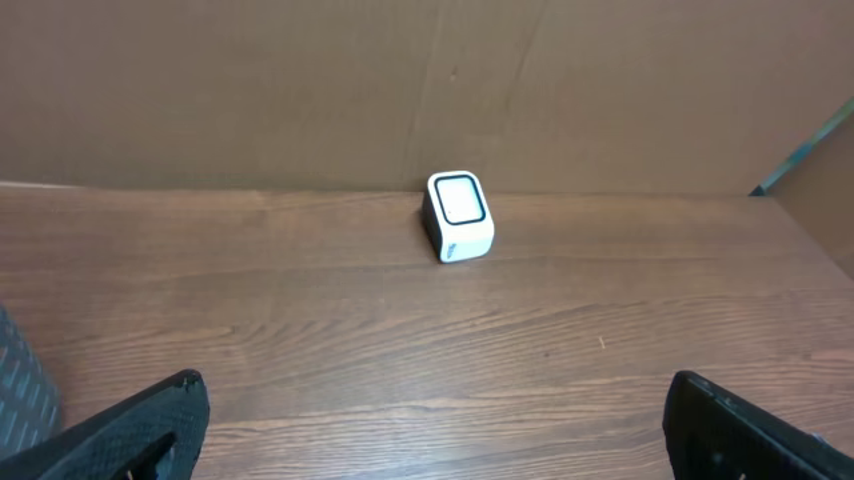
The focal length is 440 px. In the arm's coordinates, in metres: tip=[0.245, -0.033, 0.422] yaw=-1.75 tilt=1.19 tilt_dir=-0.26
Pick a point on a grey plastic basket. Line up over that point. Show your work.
Grey plastic basket: pixel (31, 422)
Going straight down, the gripper lands: below the image
Offset right in the image ≈ -0.270 m
Offset up in the image ≈ 0.087 m
Image right, in the arm's axes = (cos(yaw), sin(yaw)) = (cos(-1.75), sin(-1.75)) = (-0.178, -0.984)
Image up, in the arm's axes = (-sin(yaw), cos(yaw)) = (0.984, -0.178)
Move = offset right × image right + offset up × image up = -0.270 × (-0.178, -0.984) + 0.087 × (0.984, -0.178) = (0.134, 0.250) m
New position = tip + move = (0.245, -0.033) + (0.134, 0.250) = (0.379, 0.217) m
Length of the move = √(0.134² + 0.250²) = 0.284 m
Lined up already (within 0.02 m)? 0.284 ≥ 0.02, so no
